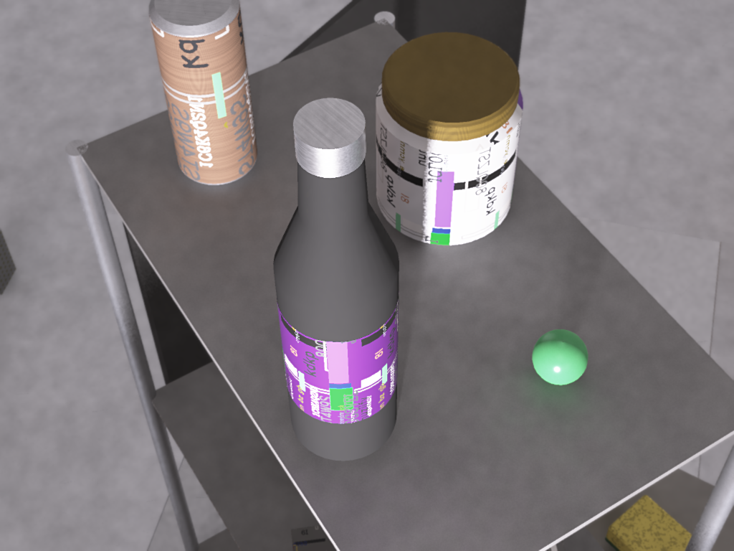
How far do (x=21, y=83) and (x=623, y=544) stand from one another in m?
1.942

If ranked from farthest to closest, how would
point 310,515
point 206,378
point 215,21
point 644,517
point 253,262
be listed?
point 644,517, point 206,378, point 310,515, point 253,262, point 215,21

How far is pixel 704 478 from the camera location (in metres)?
2.102

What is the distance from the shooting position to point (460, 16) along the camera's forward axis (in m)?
1.268

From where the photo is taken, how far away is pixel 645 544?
127.3 centimetres

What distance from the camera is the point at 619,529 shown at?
128.3 centimetres

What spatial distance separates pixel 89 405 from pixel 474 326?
5.283 feet

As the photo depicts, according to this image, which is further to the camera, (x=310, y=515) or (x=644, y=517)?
(x=644, y=517)

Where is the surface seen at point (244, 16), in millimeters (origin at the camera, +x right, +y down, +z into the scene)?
(-292, -617, 2868)

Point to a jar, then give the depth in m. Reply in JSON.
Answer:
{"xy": [447, 137], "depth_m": 0.678}

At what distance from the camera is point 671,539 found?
1.276 meters

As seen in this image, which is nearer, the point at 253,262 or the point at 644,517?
the point at 253,262

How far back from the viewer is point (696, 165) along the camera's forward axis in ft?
8.391

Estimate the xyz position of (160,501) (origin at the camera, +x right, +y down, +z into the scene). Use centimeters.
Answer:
(-35.8, 39.2, 208.6)

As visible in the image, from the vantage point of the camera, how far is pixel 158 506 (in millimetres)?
2081

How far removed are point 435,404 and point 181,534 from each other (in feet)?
2.155

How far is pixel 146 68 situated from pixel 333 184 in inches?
92.46

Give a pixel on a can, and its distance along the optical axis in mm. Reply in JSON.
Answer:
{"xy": [206, 87], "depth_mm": 716}

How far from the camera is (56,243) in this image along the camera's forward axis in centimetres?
244.4
